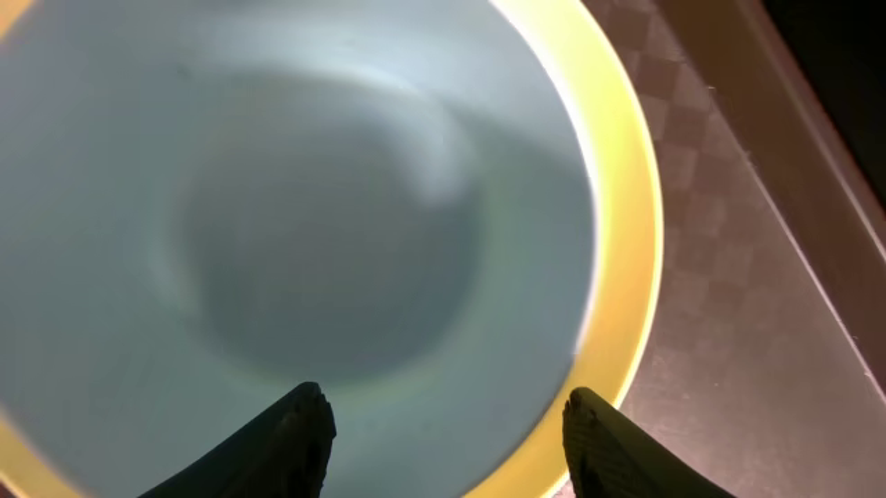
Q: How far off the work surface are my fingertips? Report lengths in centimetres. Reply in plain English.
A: I'd estimate 3.8cm.
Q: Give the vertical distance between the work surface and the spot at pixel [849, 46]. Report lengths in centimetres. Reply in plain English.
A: It's 1.6cm up.
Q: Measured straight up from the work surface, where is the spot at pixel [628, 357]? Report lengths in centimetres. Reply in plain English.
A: Its height is 2.0cm.
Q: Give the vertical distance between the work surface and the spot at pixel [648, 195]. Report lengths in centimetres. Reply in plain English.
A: Its height is 1.8cm.
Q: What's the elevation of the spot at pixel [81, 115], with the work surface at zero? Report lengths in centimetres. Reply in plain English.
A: Its height is 0.0cm.
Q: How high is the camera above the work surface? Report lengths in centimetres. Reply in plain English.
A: The camera is at 13.2cm.
